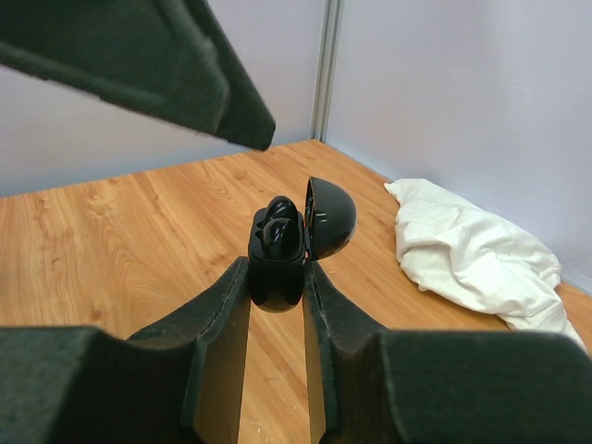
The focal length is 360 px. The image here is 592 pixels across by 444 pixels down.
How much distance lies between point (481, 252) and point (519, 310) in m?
0.09

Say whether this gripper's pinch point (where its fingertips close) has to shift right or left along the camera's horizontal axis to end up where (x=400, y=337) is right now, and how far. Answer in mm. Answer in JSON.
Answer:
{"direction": "right", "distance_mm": 17}

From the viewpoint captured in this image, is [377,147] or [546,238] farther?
[377,147]

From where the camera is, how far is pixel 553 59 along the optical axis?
1.654ft

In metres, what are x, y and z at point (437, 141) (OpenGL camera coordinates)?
(0.278, 0.152, -0.693)

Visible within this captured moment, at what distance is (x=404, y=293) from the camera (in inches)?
19.24

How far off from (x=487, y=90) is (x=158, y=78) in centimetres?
64.4

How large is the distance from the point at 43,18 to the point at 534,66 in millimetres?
634

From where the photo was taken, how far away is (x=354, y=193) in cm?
71.3

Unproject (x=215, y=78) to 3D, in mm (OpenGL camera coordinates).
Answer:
(-18, 33, -83)

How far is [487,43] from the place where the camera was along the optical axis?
22.46 inches

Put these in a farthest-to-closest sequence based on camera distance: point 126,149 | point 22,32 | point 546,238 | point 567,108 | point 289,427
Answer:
point 126,149, point 546,238, point 567,108, point 289,427, point 22,32

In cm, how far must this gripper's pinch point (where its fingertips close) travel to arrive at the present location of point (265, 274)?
3.1

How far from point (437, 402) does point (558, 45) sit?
0.64 meters

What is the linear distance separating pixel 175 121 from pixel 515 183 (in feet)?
2.12

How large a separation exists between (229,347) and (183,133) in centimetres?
73.4

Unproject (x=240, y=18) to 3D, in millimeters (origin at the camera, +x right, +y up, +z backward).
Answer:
(-106, 400, -708)

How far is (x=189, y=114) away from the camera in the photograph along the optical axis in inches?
3.30

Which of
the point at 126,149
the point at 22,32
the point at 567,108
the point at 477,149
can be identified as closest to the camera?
the point at 22,32

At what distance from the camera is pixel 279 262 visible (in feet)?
0.39

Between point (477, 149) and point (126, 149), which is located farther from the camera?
point (126, 149)

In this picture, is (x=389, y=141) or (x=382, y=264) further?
(x=389, y=141)

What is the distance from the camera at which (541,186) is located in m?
0.56

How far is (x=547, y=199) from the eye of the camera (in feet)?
1.83

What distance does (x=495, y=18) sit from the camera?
55.1cm

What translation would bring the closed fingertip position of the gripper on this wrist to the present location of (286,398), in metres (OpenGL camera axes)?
(0.000, -0.156, -0.203)

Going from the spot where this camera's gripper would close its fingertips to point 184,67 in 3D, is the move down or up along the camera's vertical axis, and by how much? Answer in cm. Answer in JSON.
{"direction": "up", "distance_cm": 5.5}
